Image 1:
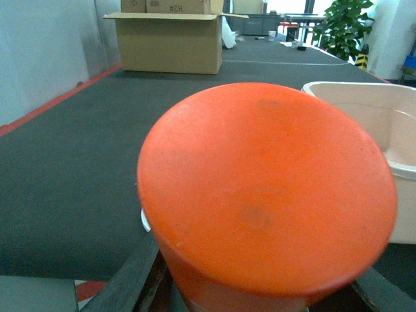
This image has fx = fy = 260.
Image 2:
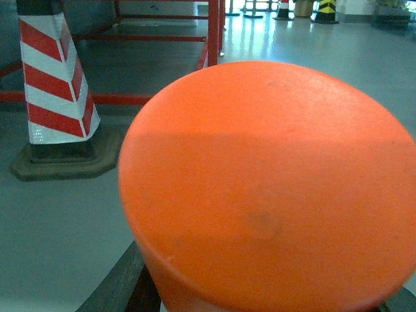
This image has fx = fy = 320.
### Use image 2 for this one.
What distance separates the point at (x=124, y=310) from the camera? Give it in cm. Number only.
6.5

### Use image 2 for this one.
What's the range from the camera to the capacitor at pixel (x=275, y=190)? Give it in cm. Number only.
7.0

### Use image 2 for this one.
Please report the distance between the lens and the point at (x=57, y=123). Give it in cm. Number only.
109.7

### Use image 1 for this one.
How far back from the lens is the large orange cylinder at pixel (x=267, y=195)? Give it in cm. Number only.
5.9

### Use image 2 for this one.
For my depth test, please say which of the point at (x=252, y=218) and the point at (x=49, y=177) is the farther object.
point at (x=49, y=177)

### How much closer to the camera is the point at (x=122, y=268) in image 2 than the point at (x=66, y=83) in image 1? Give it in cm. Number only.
90.7

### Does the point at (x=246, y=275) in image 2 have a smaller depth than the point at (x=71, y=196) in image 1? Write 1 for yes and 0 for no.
1

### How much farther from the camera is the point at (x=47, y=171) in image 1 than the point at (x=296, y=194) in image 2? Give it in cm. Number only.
45.0

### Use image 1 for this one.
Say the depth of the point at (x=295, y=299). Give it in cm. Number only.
5.2

